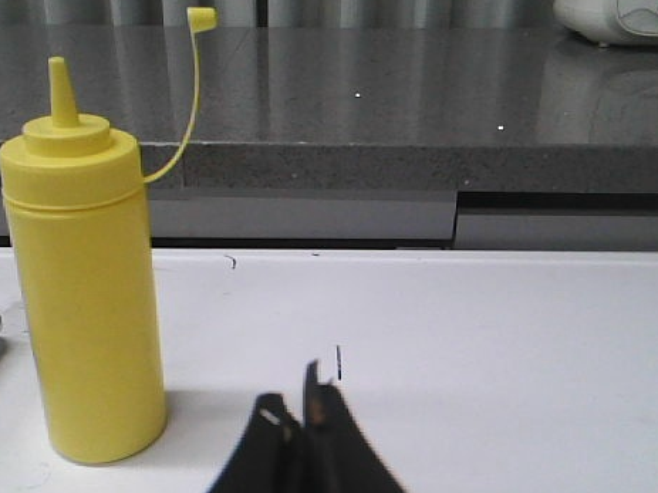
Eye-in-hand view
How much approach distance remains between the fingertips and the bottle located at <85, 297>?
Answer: 0.195 m.
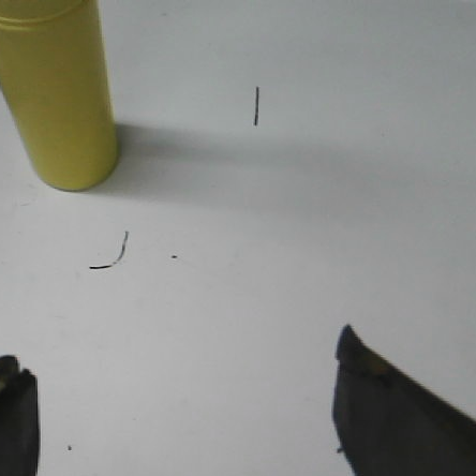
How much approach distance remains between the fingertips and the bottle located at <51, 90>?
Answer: 0.194 m.
